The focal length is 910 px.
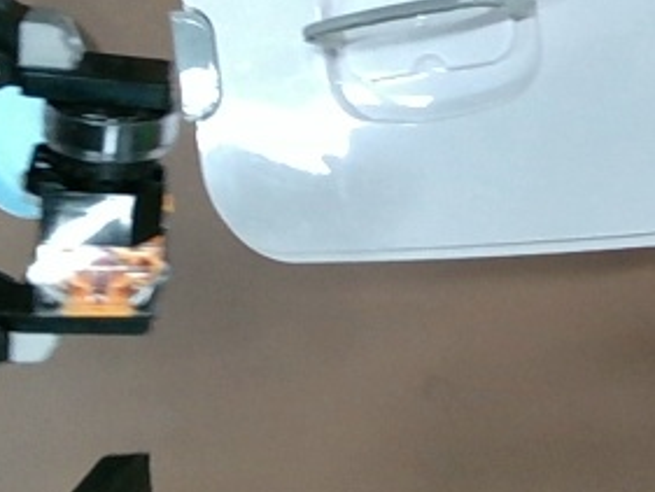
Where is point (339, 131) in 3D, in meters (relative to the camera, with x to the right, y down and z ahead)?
(0.007, -0.062, 0.491)

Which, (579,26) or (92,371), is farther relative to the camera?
(92,371)

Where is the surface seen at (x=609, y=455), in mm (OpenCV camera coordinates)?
(187, 139, 594)

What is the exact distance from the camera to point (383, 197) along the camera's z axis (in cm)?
48.0

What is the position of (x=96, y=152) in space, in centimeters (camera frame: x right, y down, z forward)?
(-7.4, -3.1, 31.0)

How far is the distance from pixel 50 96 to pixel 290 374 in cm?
47.4

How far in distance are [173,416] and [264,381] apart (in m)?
0.112

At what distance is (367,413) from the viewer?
2.320 feet

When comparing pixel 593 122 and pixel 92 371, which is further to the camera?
pixel 92 371

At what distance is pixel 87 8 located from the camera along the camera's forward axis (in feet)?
2.693

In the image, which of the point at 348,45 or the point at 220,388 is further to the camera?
the point at 220,388

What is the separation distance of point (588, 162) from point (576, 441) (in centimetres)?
26.3

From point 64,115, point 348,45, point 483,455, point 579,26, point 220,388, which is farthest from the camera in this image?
point 220,388

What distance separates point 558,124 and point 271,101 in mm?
173

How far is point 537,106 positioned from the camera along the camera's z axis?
1.382 ft

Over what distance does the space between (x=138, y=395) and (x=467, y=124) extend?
19.99 inches

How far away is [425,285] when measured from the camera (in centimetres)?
65.7

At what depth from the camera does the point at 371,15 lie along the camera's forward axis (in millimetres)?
422

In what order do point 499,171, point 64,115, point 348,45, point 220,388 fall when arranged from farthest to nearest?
point 220,388 > point 348,45 > point 499,171 > point 64,115

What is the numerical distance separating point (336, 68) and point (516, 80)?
4.19 inches

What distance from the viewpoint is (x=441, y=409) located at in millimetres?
666

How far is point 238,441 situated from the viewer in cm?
79.1

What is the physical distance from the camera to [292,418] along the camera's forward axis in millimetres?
751
